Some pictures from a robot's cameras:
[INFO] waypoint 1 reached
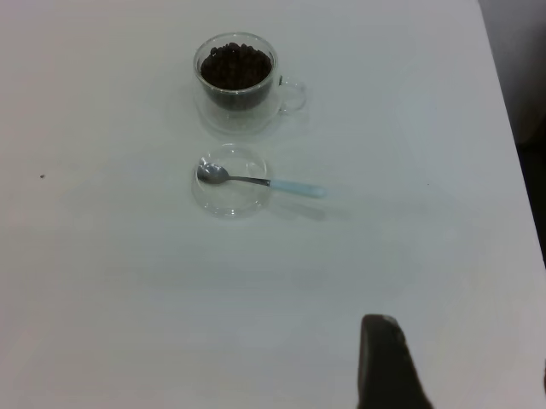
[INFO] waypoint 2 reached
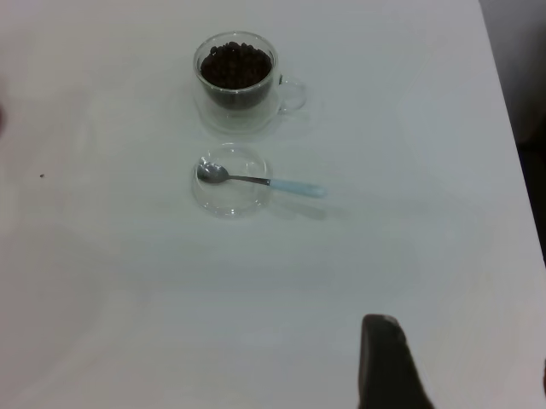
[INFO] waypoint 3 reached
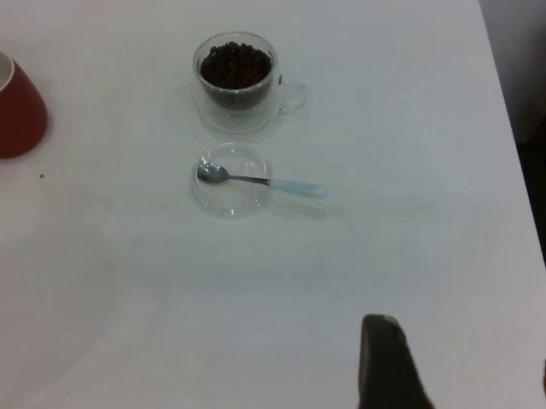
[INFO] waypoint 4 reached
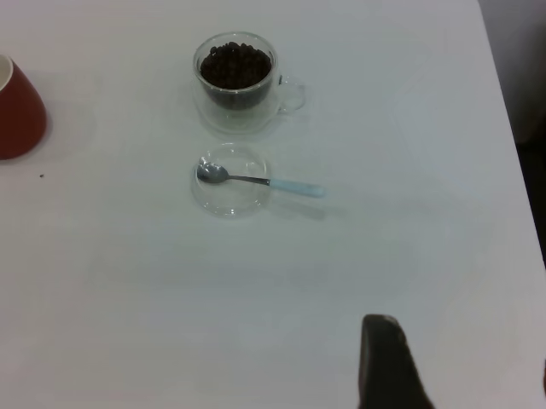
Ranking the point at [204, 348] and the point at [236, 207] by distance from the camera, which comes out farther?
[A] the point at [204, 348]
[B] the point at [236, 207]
[B]
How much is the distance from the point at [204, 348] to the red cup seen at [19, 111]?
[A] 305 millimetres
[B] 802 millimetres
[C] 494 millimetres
[A]
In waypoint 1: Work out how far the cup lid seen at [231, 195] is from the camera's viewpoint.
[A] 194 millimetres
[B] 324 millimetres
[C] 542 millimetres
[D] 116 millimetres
[C]
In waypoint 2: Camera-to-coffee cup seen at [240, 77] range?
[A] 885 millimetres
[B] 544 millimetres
[B]
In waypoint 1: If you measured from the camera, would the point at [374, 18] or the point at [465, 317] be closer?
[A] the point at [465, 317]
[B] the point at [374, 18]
[A]
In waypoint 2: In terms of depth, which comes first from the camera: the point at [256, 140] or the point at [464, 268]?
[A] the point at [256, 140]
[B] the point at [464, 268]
[B]
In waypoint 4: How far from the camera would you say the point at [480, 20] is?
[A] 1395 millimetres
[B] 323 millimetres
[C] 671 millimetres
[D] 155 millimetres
[C]
